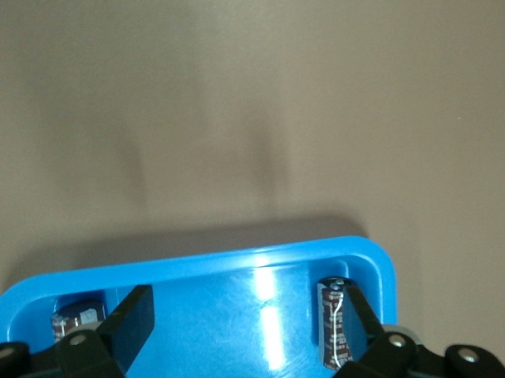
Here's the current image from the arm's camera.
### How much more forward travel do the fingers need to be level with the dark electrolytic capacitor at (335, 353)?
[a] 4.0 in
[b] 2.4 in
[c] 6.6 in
b

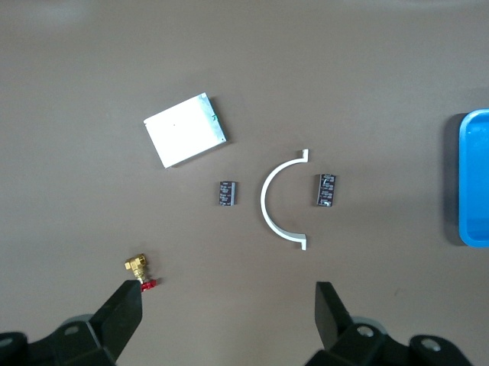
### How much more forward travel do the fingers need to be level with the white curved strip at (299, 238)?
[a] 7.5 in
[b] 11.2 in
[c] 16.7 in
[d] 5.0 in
c

